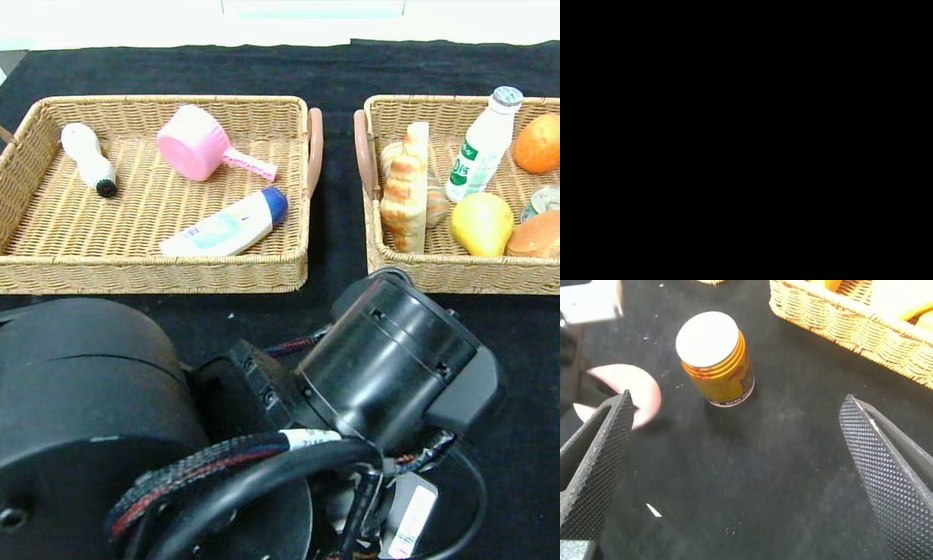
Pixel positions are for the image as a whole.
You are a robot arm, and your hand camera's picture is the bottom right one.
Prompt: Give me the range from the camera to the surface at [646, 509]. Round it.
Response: 31 cm.

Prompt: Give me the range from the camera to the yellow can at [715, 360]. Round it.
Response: 25 cm.

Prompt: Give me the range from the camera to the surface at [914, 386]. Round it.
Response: 30 cm.

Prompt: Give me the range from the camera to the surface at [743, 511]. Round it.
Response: 29 cm.

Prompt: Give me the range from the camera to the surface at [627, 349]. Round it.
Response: 39 cm.

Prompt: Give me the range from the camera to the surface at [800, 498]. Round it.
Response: 29 cm.

